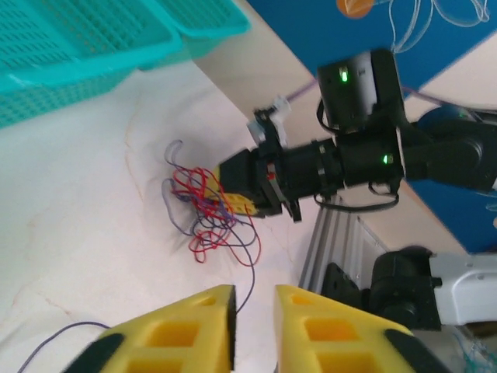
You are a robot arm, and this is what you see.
From the viewpoint of this photo, the basket seen at x=67, y=50 is 360 mm away.
Relative to my fingers, the basket seen at x=67, y=50 is on my left.
Aiming the end effector at the basket seen at x=67, y=50 requires, in the camera image, a move up.
